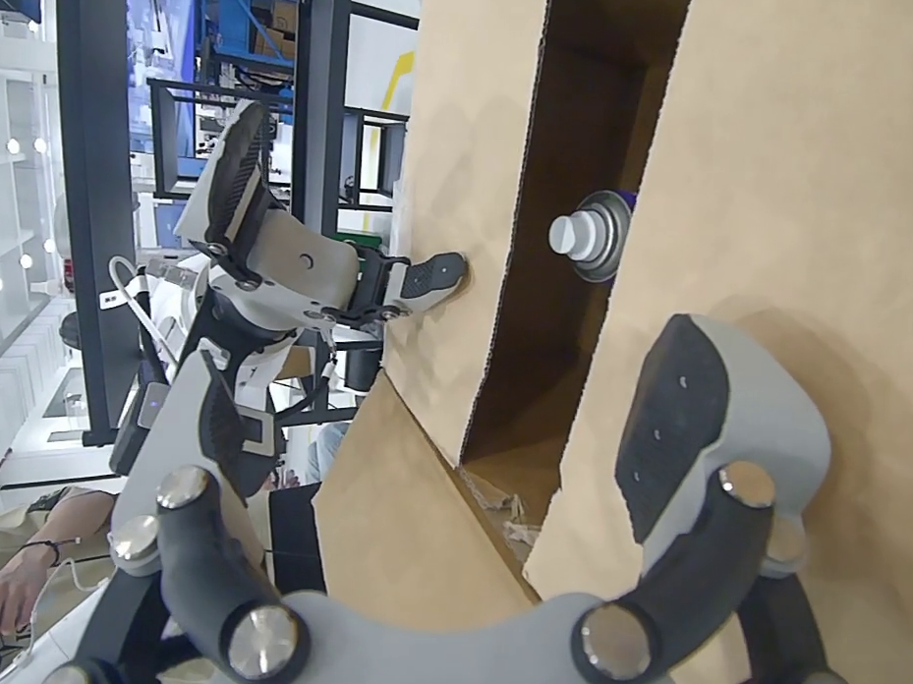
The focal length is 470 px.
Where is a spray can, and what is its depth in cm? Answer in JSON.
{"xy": [589, 238], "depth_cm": 20.1}
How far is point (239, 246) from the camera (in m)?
0.23
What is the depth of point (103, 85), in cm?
69.2
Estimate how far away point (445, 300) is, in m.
0.26
